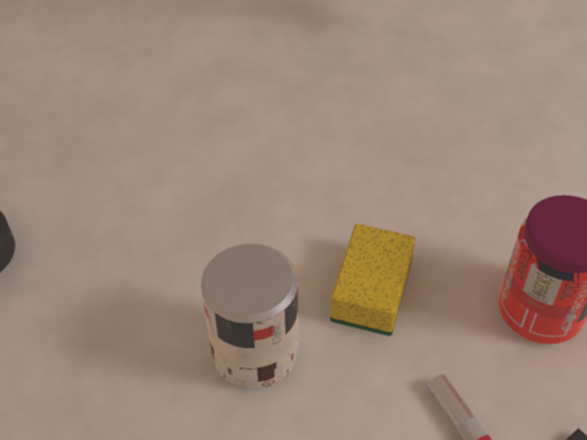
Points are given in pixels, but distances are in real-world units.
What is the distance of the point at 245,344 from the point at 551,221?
0.847 ft

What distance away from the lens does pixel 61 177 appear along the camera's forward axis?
0.871 m

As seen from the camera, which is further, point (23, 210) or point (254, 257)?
point (23, 210)

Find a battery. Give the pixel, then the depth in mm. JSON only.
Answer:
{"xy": [457, 409], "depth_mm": 685}

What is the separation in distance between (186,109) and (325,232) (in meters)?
0.225

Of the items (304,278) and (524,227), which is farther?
(304,278)

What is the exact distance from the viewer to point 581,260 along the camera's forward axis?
25.69 inches

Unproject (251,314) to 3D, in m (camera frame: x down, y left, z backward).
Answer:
(0.070, 0.031, -0.634)

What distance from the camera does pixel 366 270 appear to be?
29.36 inches

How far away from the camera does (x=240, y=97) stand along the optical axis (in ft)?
3.096

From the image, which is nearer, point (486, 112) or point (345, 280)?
point (345, 280)

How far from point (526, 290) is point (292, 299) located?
197 mm

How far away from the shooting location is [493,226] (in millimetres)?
825

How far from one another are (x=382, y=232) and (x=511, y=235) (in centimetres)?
13.5

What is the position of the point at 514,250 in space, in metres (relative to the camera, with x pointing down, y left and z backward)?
(0.025, -0.181, -0.707)

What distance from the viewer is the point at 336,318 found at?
751 mm

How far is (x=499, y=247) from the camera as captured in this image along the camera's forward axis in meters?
0.810

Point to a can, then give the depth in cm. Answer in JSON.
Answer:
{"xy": [251, 314], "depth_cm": 63.4}

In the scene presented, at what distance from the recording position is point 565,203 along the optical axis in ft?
2.261
